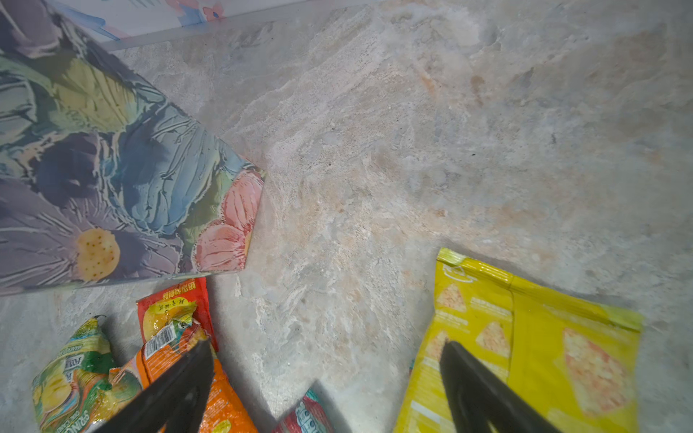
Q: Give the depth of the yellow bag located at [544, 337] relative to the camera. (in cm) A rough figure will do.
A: 16 centimetres
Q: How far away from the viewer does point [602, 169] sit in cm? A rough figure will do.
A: 19 centimetres
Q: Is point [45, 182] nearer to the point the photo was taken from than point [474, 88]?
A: yes
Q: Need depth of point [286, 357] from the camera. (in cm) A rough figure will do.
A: 24 centimetres
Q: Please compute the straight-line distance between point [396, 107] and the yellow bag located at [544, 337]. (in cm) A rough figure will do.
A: 22 centimetres
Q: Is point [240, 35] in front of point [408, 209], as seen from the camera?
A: no
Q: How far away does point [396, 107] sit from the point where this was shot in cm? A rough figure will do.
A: 25 centimetres
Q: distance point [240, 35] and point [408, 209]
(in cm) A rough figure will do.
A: 32 centimetres
